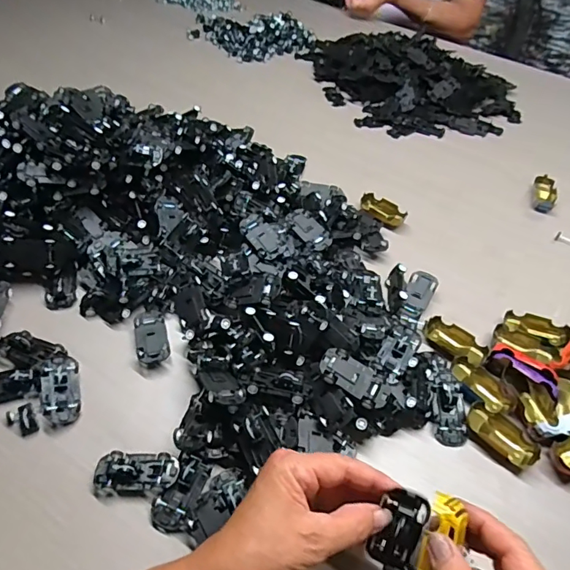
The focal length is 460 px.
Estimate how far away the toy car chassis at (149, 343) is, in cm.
45.5
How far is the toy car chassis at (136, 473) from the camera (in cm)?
37.1
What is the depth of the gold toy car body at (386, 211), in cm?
60.4
